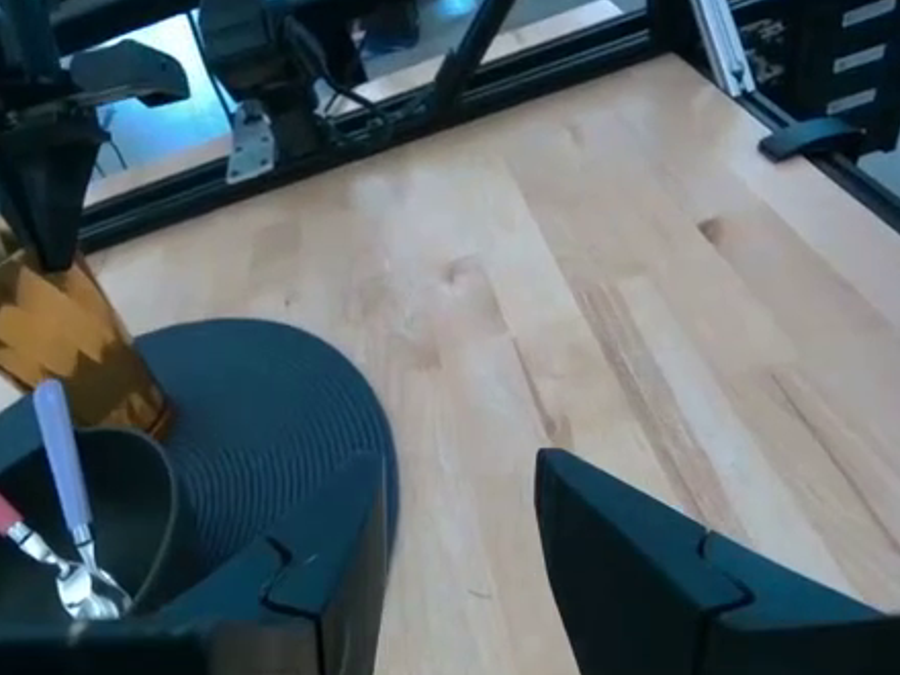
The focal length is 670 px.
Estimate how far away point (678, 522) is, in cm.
7.8
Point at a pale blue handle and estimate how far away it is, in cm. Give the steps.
Position in the image: (50, 393)
Opposite edges: (44, 382), (80, 525)
Size in pixels = √((80 − 44)² + (525 − 382)²) = 147 px
Real size ≈ 7.8 cm
Depth = focal length × real size ÷ size in pixels = 670 × 7.8 ÷ 147 = 35.6 cm
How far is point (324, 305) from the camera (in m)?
0.491
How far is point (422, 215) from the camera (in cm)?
53.5
